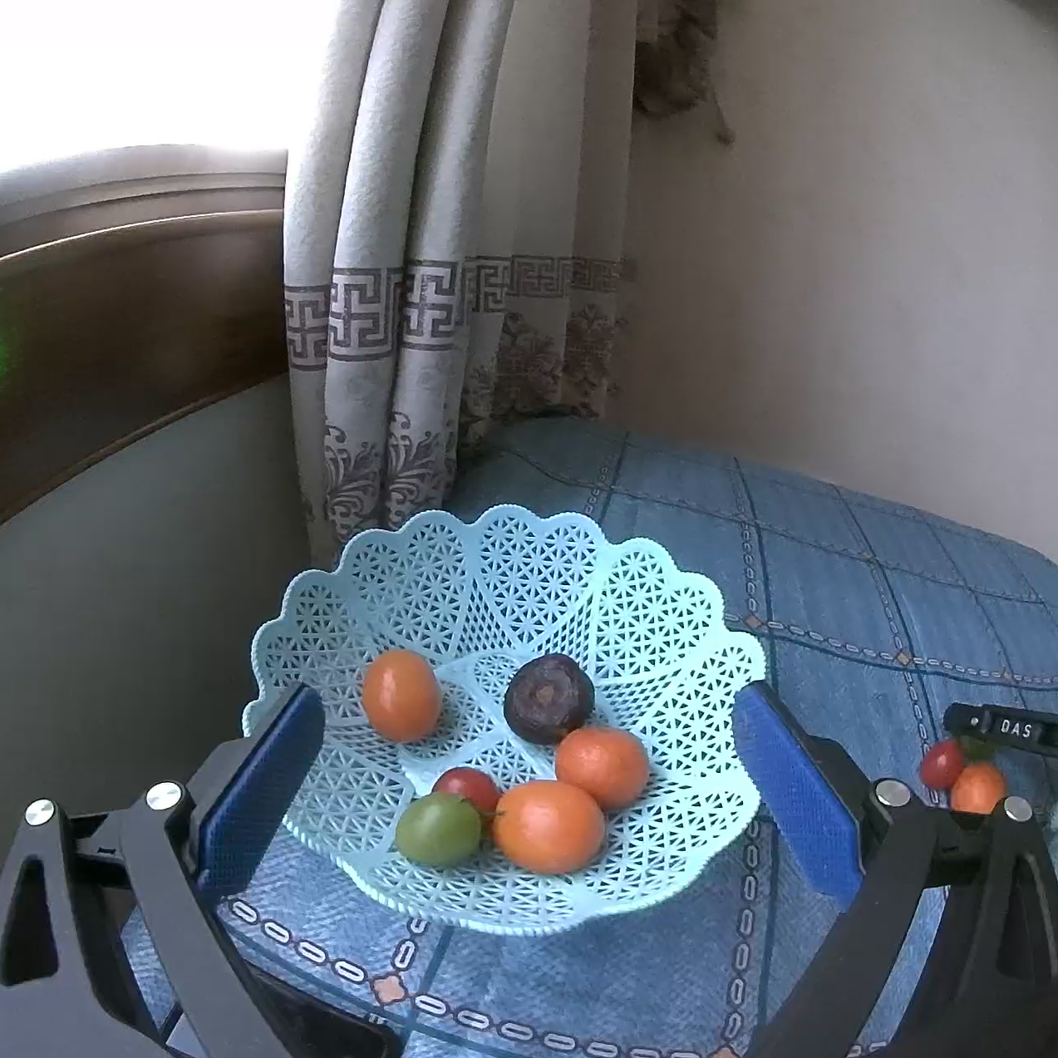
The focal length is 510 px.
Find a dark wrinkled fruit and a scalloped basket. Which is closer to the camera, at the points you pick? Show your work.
Dark wrinkled fruit: pixel (550, 696), depth ≈ 21.4 cm
Scalloped basket: pixel (513, 587), depth ≈ 28.4 cm
Comparison: 21.4 < 28.4
Closer to the camera: dark wrinkled fruit
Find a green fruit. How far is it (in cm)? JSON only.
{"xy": [439, 830], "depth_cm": 15.1}
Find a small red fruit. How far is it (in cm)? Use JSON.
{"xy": [462, 782], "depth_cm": 18.2}
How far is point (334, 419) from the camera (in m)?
0.259
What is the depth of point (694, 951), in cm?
14.4
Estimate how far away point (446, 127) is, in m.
0.195
